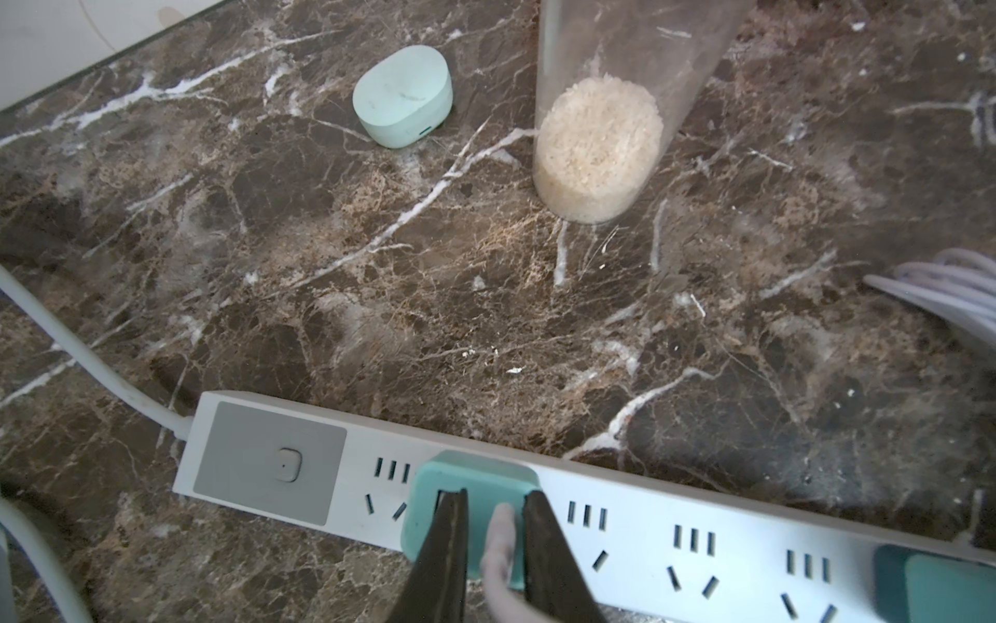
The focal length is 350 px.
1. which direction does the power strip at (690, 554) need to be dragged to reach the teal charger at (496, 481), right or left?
left
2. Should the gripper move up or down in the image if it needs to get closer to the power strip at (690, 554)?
down
